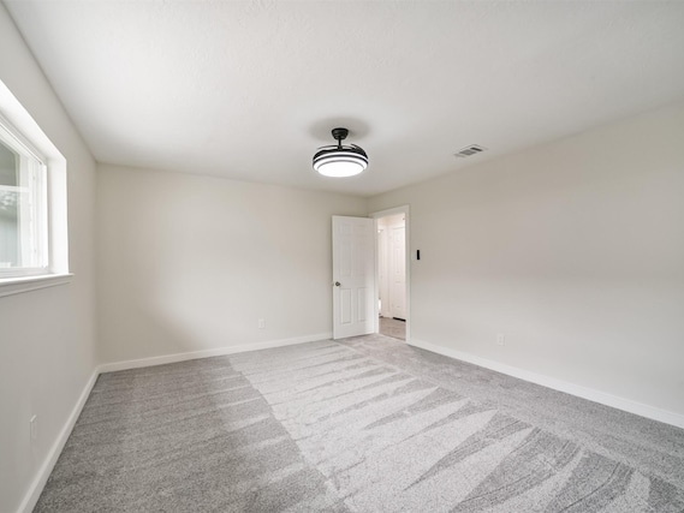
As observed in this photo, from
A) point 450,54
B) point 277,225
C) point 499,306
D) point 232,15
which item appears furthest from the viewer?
point 277,225

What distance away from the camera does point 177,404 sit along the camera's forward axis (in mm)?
2555

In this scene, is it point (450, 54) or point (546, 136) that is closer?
point (450, 54)

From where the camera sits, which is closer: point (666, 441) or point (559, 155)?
point (666, 441)

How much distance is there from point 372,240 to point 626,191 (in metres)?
3.25

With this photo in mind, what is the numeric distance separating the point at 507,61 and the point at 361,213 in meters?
3.61

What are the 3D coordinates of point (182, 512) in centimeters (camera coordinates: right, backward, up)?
(-79, -144, -127)

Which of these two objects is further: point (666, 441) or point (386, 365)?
point (386, 365)

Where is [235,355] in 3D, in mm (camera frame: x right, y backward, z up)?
(-1442, -3942, -1317)

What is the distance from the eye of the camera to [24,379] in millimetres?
1401

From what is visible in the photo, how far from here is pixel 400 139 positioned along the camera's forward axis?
9.62 feet

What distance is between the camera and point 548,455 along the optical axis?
6.46ft

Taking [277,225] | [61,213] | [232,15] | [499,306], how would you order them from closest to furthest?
1. [232,15]
2. [61,213]
3. [499,306]
4. [277,225]

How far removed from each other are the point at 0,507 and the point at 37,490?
406 mm

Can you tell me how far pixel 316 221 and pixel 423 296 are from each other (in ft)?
6.54

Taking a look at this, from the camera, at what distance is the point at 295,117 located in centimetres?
240

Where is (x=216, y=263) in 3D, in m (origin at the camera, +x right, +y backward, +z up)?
(-1.70, -3.97, -0.10)

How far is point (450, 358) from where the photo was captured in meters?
3.93

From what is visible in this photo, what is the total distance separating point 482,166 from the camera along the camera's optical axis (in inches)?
144

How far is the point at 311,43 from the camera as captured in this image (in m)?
1.62

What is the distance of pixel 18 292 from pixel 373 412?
238 cm

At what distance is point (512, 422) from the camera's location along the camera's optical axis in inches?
93.0

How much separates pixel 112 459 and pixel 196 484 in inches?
26.0
